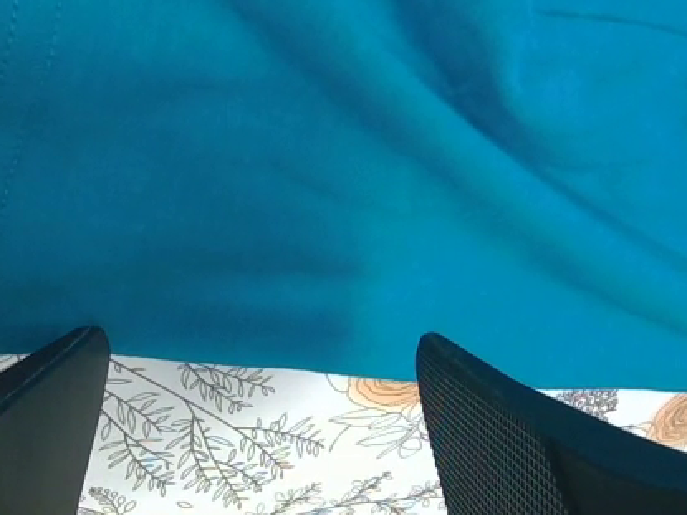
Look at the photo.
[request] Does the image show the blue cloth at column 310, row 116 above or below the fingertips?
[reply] Above
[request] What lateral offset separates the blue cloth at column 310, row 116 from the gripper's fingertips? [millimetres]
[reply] 12 millimetres right
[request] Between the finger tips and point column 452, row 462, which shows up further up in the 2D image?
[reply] The finger tips
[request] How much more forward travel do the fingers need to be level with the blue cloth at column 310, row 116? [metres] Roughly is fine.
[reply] Approximately 0.03 metres
